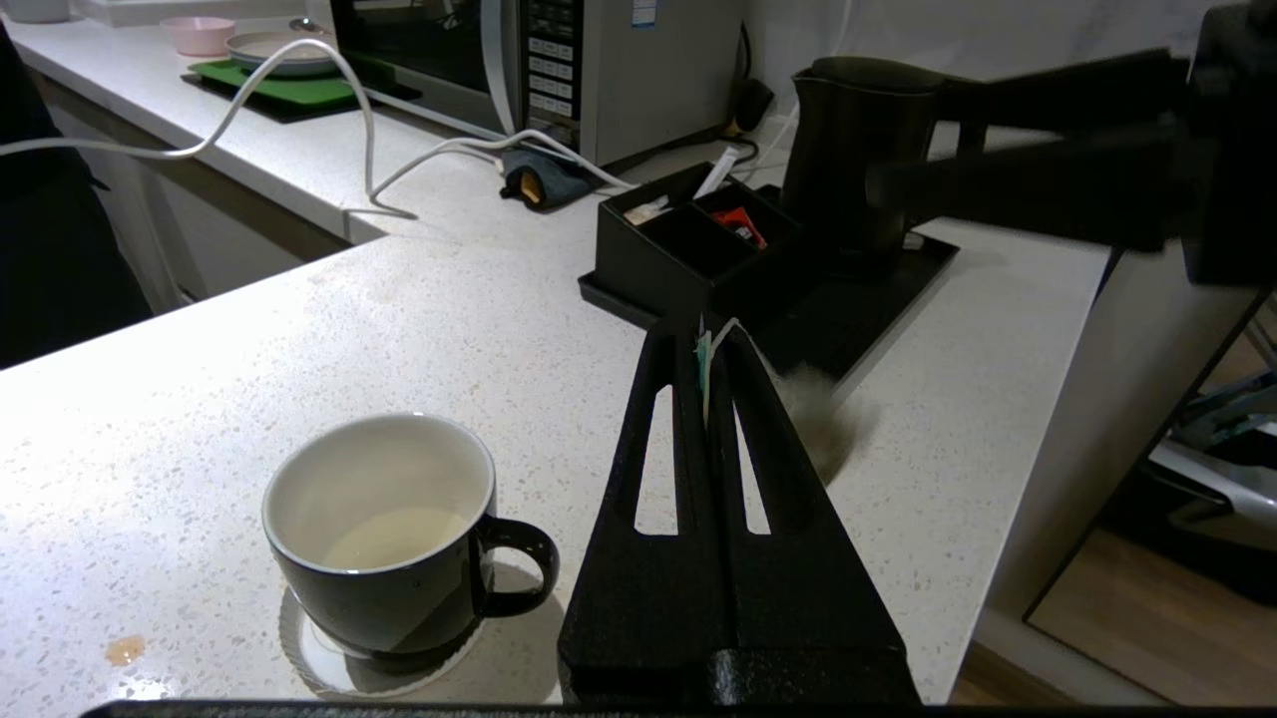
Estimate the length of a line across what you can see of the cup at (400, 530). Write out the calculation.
True span: about 11.1 cm
Edge pixels: (340, 427), (465, 640)
Span in pixels = sqrt((465 - 340)^2 + (640 - 427)^2) = 247 px
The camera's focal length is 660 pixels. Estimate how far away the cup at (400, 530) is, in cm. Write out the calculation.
Distance from the camera = focal length * true span / span in pixels = 660 * 11.1 / 247 = 29.7 cm
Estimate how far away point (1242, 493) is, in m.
1.31
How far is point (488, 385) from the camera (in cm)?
47.1
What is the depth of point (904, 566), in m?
0.38
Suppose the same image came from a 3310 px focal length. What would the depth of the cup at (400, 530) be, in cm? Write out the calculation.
Distance from the camera = focal length * true span / span in pixels = 3310 * 11.1 / 247 = 148.7 cm
